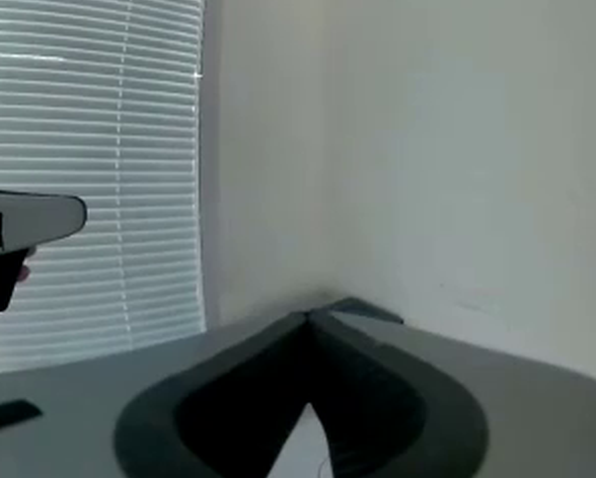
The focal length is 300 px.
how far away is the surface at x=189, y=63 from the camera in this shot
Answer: The surface at x=189, y=63 appears at a camera distance of 52.8 cm.
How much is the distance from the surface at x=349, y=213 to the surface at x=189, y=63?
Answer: The Euclidean distance from the surface at x=349, y=213 to the surface at x=189, y=63 measures 46.0 cm.
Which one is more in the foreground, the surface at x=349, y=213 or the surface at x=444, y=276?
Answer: When the surface at x=349, y=213 and the surface at x=444, y=276 are compared by distance to the camera, the closer is the surface at x=444, y=276.
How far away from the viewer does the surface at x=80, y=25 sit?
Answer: From where the picture was taken, the surface at x=80, y=25 is about 40.6 cm away.
